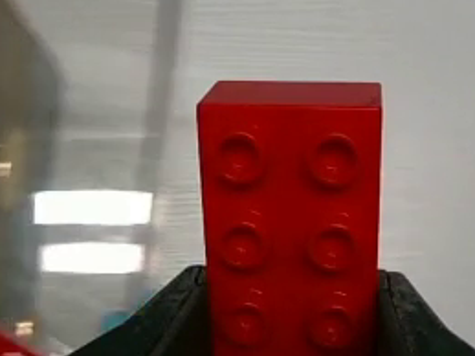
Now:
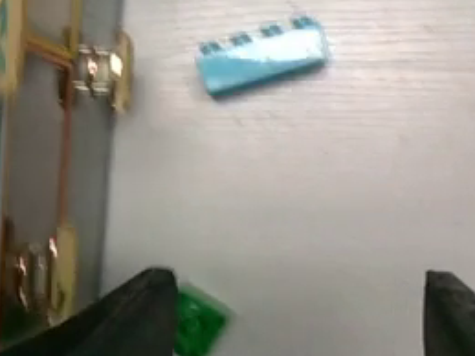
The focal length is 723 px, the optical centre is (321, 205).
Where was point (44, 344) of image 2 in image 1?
on the gripper
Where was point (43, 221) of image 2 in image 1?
out of view
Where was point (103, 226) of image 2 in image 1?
out of view
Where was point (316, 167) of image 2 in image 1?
out of view
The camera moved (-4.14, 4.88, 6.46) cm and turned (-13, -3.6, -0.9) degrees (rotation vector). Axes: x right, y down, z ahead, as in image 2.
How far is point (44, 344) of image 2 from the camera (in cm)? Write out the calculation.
In image 1: it moves with the camera, so can't triangulate
Estimated depth ≈ 10.1 cm
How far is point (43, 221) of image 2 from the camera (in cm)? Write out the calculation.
In image 1: out of view, so can't triangulate
Estimated depth ≈ 28.0 cm
